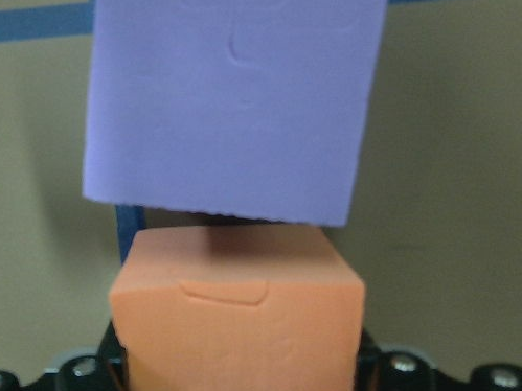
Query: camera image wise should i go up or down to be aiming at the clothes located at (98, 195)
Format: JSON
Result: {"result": null}
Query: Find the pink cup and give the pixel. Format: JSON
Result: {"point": null}
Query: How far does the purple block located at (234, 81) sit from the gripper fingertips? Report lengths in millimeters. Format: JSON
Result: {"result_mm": 86}
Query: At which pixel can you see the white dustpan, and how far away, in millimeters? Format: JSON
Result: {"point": null, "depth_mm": null}
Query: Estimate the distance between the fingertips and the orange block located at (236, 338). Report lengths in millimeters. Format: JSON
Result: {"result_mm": 45}
